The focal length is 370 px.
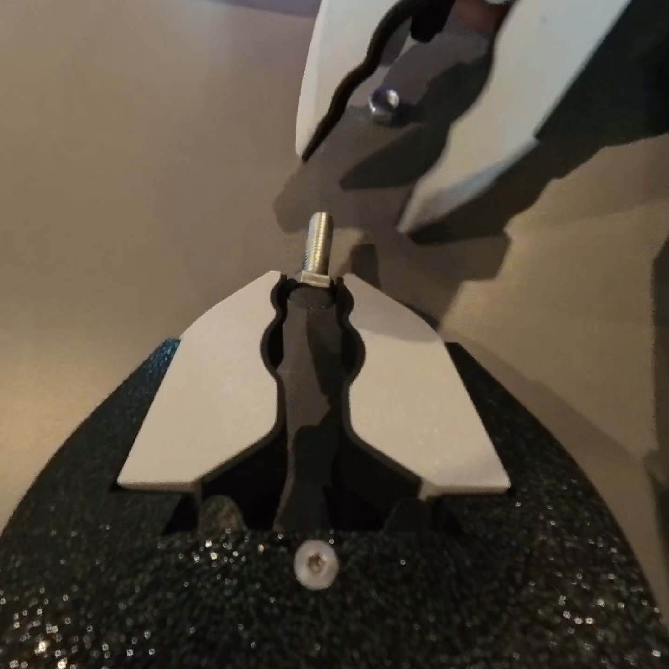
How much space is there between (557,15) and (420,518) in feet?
0.45

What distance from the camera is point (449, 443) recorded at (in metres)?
0.07

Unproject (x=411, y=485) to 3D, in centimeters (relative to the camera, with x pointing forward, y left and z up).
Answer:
(6.8, -1.3, -2.6)

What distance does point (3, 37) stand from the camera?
208 mm

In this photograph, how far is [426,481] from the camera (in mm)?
67

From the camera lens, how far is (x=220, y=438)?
71mm

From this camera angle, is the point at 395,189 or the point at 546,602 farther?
the point at 395,189

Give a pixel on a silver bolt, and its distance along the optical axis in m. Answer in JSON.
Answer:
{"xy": [319, 244], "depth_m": 0.137}

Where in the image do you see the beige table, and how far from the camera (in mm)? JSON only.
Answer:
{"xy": [60, 196], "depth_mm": 175}

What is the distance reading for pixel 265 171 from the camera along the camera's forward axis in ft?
0.58

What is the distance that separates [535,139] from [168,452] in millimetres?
138

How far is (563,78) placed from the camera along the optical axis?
0.364 feet

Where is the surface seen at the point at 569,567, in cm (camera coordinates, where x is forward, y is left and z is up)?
(5.8, -3.3, -3.3)

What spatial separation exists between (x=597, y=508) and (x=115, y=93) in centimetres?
26.7

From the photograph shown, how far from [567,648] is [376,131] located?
0.20 meters

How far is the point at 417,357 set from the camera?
9.2cm

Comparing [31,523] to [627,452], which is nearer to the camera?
[31,523]

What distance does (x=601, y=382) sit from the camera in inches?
5.90
